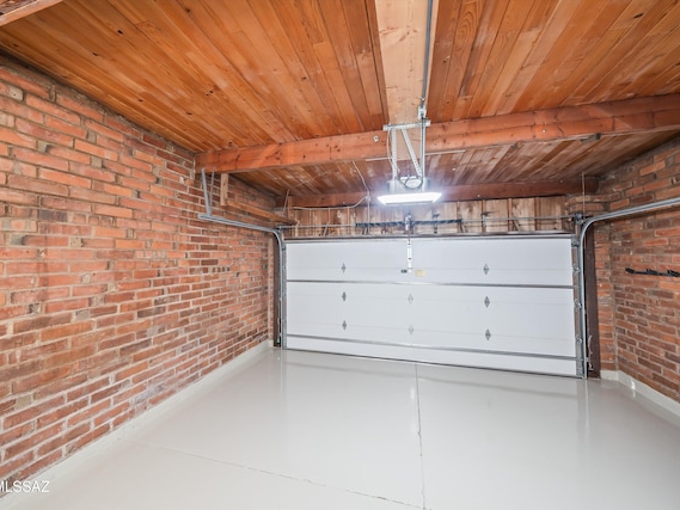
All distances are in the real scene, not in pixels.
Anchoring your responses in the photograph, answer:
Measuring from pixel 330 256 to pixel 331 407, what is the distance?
2.26m

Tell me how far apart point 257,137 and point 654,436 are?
13.3 feet

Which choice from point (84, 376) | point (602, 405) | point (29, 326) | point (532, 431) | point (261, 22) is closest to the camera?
point (261, 22)

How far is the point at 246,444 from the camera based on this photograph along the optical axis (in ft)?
6.85

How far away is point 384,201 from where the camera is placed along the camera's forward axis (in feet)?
7.89

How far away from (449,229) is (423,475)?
3.08 m

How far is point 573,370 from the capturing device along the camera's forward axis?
11.9ft

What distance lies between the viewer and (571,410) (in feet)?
9.08

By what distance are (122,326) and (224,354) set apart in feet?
4.74

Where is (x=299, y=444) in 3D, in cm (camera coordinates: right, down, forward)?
(-32, 144, 212)

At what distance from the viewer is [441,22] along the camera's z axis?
50.7 inches

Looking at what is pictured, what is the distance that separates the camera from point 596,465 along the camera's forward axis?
2010 millimetres

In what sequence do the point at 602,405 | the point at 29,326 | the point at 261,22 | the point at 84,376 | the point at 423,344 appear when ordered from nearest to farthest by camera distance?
the point at 261,22 < the point at 29,326 < the point at 84,376 < the point at 602,405 < the point at 423,344

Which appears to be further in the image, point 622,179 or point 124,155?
point 622,179

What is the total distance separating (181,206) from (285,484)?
2.44m

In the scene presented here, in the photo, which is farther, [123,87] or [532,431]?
[532,431]

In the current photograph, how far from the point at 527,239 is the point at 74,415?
4.82 metres

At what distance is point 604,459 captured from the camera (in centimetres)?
207

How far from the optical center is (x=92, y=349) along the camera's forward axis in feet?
6.15

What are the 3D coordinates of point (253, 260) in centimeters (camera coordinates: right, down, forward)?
(-129, 9, 411)

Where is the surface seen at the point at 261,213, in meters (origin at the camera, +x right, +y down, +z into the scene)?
(-1.03, -0.54, 3.60)

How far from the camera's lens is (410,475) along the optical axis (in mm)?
1852

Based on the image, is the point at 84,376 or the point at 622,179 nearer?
the point at 84,376
